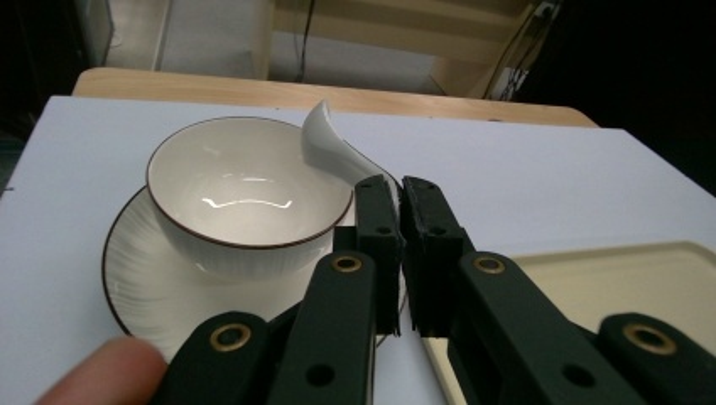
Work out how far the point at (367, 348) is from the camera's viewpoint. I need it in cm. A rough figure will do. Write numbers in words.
five centimetres
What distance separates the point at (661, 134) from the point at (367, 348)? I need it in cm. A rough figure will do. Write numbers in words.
one hundred twenty-three centimetres
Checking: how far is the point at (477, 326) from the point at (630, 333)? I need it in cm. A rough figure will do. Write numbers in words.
two centimetres
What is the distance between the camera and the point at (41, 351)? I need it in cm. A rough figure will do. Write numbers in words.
eighteen centimetres
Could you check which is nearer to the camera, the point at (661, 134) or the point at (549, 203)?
the point at (549, 203)
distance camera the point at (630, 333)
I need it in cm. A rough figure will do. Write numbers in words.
six centimetres
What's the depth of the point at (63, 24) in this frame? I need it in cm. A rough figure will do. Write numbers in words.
one hundred eleven centimetres
